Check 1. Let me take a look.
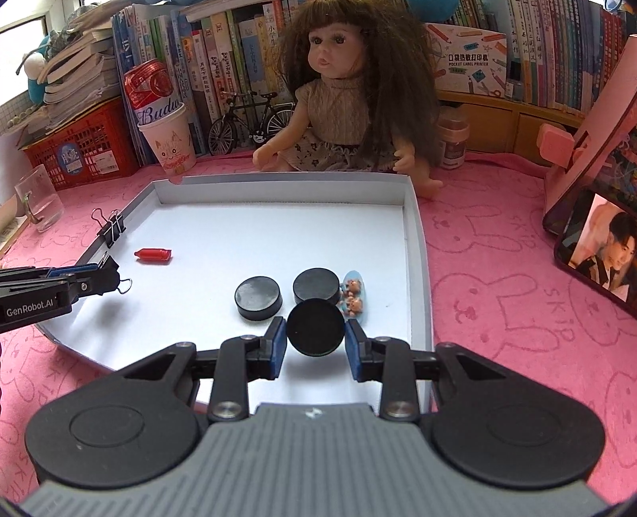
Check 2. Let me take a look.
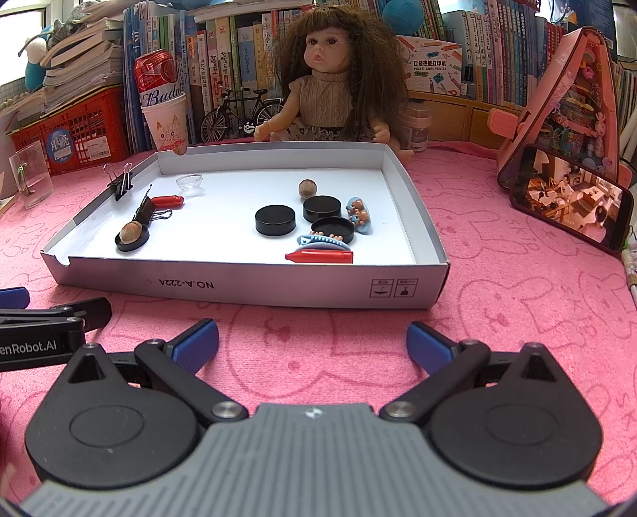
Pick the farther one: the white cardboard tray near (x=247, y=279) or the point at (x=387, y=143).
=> The point at (x=387, y=143) sits farther back.
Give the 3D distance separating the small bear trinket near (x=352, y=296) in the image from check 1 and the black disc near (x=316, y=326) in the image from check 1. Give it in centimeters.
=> Somewhere around 5.6 cm.
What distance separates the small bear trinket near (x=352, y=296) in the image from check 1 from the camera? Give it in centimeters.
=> Close to 19.5 cm.
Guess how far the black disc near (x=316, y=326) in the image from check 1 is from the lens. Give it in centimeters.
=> Around 14.6 cm.
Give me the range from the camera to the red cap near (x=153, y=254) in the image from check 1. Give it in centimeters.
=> That's 25.1 cm.
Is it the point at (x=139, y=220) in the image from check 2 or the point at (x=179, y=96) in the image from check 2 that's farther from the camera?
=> the point at (x=179, y=96) in the image from check 2
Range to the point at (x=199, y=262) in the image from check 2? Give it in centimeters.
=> It's roughly 15.7 cm from the lens.
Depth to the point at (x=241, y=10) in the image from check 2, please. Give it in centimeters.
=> 35.8 cm or so.
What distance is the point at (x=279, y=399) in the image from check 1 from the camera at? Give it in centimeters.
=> Looks like 15.9 cm.
